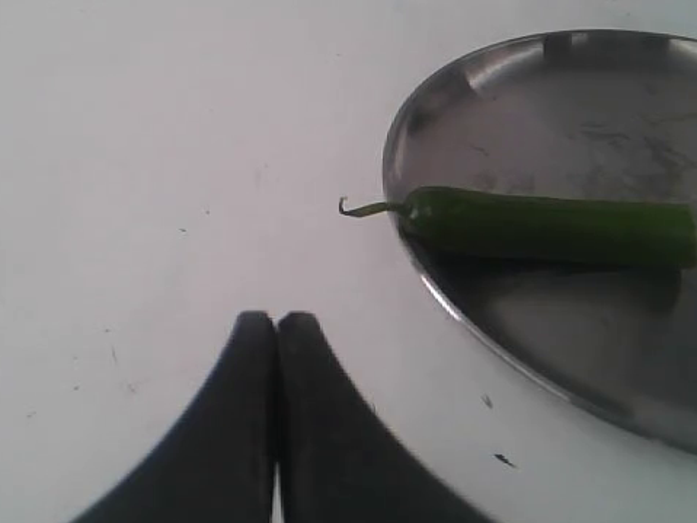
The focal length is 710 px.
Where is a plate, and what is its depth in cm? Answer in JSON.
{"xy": [560, 91], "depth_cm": 38.9}
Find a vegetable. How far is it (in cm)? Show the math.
Pixel: (546, 227)
Endpoints: (516, 260), (521, 195)
Span in the image = sqrt((521 - 516)^2 + (260 - 195)^2) = 65 px
Real span ≈ 2.6 cm
Depth = focal length * real span / span in the image = 710 * 2.6 / 65 = 28.4 cm
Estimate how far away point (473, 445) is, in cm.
23.5
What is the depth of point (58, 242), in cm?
30.8
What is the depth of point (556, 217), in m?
0.281
